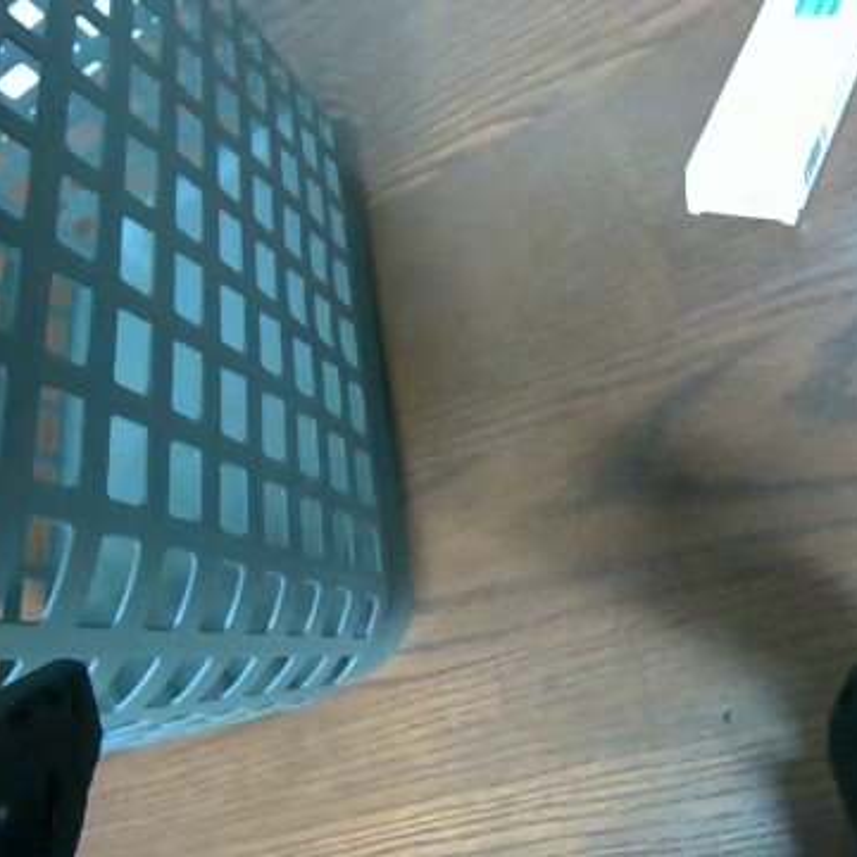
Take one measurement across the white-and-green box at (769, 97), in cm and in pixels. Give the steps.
Physical size ≈ 5.3 cm
Edge pixels: (728, 80), (837, 126)
Size in the image = √((837 - 728)² + (126 - 80)²) = 118 px
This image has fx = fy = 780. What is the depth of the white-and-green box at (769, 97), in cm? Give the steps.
Depth = focal length × physical size / size in the image = 780 × 5.3 / 118 = 35.0 cm
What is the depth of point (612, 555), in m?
0.33
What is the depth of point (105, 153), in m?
0.24
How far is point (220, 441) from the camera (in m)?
0.25
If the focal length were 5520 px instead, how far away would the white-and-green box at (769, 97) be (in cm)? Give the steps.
Depth = focal length × physical size / size in the image = 5520 × 5.3 / 118 = 247.9 cm
